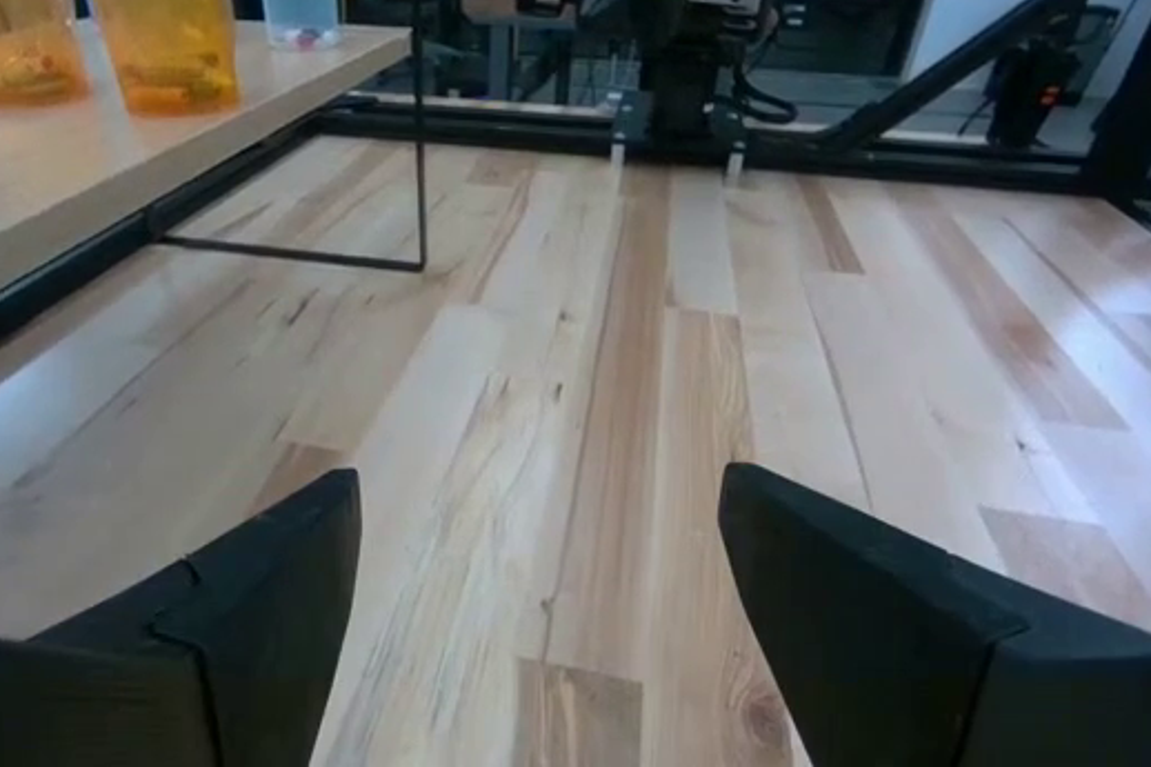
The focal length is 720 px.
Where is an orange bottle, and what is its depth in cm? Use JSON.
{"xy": [163, 7], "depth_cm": 24.4}
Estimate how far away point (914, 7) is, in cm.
293.0
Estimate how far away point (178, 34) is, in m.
0.25
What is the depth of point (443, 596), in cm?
25.8
